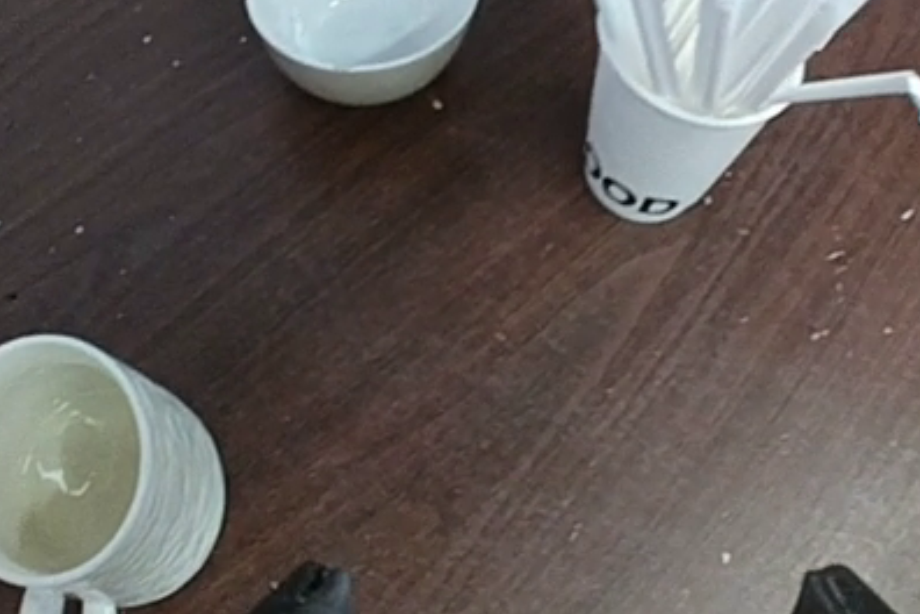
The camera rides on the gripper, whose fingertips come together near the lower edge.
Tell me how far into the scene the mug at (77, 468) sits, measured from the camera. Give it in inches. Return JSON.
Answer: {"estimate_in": 11.2}
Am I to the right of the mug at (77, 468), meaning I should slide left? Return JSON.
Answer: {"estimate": true}
